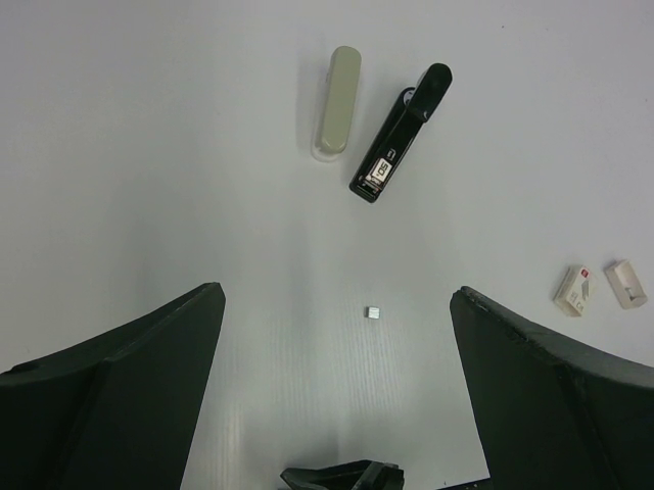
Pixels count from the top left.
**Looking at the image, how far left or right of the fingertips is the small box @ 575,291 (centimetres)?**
Right 27.7 cm.

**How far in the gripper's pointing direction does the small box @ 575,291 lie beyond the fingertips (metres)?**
Around 0.174 m.

